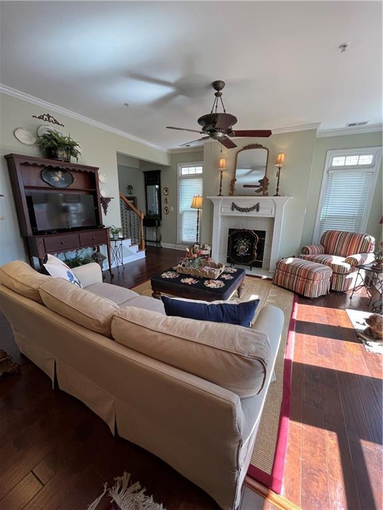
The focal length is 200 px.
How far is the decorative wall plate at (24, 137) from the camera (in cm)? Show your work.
Opposite edges: (14, 130), (34, 144)
Physical size ≈ 34.7 cm
Size in pixels = √((34 - 14)² + (144 - 130)²) = 24 px
Distance from the camera = focal length × physical size / size in pixels = 200 × 34.7 / 24 = 289.2 cm
